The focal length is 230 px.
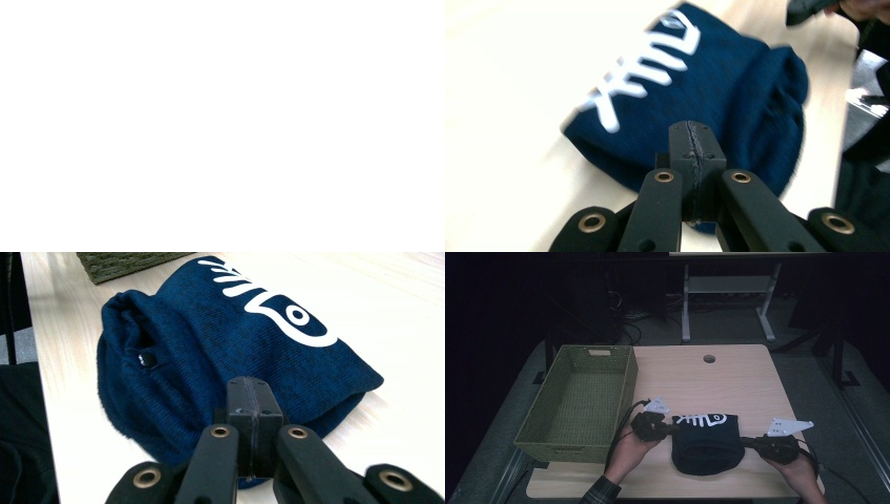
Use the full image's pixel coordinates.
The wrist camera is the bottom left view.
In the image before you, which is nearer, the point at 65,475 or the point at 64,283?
the point at 65,475

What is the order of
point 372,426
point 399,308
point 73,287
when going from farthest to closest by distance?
point 73,287, point 399,308, point 372,426

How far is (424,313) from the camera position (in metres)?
0.245

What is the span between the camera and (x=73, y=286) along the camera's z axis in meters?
0.348

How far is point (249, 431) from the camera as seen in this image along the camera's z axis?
78 mm

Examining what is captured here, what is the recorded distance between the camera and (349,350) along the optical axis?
16.7 centimetres

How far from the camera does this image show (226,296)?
0.181m

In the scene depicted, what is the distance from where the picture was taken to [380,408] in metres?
0.181

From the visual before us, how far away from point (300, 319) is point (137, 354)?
122 mm

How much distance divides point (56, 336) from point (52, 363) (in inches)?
1.83

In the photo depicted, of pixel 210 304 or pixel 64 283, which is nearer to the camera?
pixel 210 304

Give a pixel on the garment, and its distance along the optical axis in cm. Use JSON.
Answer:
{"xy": [220, 350], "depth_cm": 15.5}

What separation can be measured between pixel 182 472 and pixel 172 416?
0.267 feet

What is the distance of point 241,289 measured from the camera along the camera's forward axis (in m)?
0.189

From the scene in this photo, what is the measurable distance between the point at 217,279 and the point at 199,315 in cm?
5.2

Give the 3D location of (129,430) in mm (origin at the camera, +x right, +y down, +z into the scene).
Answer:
(-70, 40, 171)

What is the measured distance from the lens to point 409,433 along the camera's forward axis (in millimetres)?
168

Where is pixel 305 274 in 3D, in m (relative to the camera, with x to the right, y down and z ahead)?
(0.113, -0.139, 0.305)
